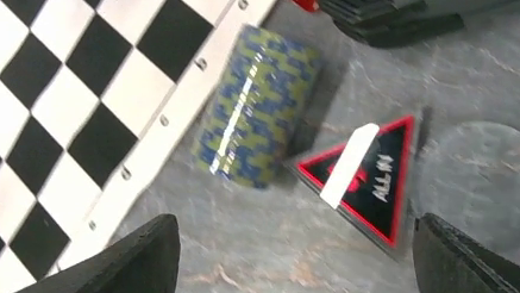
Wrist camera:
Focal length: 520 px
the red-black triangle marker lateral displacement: 3.5 cm to the right
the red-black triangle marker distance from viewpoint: 23.0 cm
